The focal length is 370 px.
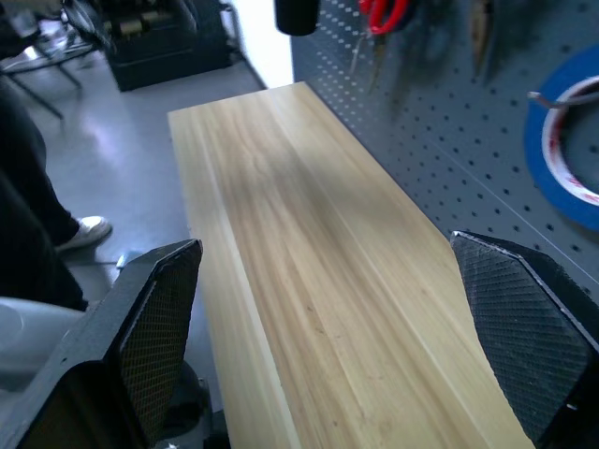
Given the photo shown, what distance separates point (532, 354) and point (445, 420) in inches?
10.29

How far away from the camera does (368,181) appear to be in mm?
493

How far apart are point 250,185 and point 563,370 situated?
474 millimetres

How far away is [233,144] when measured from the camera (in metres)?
0.60

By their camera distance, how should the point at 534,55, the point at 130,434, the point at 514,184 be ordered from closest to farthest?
the point at 130,434 < the point at 534,55 < the point at 514,184

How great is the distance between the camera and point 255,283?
39.8cm

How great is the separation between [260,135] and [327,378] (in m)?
0.41

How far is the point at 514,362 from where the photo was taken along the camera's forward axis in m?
0.08

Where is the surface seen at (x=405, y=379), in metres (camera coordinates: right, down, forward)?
(0.094, 0.132, 0.311)

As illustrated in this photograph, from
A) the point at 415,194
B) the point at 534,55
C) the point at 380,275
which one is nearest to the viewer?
the point at 534,55

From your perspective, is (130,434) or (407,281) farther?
(407,281)

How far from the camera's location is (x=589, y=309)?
0.06 metres

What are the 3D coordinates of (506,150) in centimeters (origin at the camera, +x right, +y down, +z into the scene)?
(17.8, -6.2, 30.7)

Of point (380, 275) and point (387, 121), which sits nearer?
point (380, 275)

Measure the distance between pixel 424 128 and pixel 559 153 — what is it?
0.573 feet

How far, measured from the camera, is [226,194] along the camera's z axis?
51.0 centimetres

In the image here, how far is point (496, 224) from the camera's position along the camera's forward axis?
353 mm

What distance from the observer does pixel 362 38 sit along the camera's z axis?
0.48m

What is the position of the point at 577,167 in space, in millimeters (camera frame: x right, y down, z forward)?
(195, -39, 251)

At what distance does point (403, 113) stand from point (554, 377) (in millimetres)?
428

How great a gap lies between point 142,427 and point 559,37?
0.30 metres

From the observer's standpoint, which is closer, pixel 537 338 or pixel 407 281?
pixel 537 338

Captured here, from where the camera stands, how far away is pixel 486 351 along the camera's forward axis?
0.09 metres
